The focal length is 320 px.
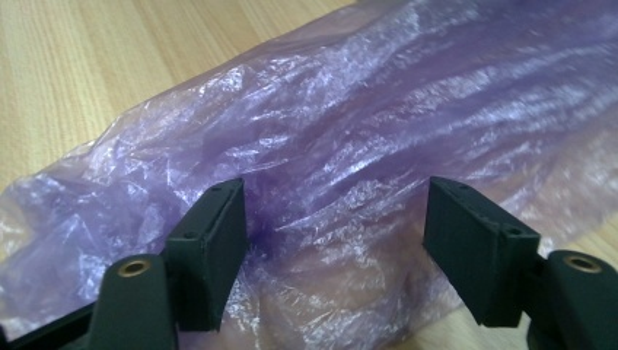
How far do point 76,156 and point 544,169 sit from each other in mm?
175

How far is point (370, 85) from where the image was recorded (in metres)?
0.13

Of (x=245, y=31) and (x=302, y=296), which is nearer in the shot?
(x=302, y=296)

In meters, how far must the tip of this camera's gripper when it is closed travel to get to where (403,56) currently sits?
0.07

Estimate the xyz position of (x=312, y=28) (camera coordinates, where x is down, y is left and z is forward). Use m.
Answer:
(-0.073, -0.002, 0.158)

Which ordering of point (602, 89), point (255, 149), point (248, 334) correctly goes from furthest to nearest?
point (602, 89)
point (255, 149)
point (248, 334)

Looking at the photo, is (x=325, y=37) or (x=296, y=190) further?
(x=325, y=37)

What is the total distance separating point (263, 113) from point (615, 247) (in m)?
0.13

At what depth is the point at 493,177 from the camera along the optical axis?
0.339ft

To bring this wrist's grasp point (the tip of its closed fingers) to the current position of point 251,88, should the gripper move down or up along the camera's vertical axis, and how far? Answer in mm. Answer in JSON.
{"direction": "up", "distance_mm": 40}

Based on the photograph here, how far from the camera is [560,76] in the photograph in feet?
0.48

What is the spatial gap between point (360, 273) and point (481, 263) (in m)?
0.03

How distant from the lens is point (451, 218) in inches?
3.11

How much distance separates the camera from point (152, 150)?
0.342 ft

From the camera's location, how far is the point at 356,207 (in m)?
0.10

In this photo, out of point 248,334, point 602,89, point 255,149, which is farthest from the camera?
point 602,89

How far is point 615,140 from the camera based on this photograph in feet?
0.42

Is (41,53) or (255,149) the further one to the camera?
(41,53)

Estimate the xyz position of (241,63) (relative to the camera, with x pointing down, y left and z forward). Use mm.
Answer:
(-50, 30, 143)

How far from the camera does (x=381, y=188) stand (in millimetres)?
99

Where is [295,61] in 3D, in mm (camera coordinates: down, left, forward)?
(-47, 5, 131)

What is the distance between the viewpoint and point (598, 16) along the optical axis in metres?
0.17

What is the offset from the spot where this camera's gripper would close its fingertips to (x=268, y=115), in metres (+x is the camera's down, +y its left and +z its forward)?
(-0.028, 0.023, 0.003)

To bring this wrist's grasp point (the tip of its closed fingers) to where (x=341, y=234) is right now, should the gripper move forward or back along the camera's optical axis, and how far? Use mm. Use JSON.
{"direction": "back", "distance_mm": 20}

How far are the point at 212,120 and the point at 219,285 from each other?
0.07 m

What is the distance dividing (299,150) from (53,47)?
13.9 cm

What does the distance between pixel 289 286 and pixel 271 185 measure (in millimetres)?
30
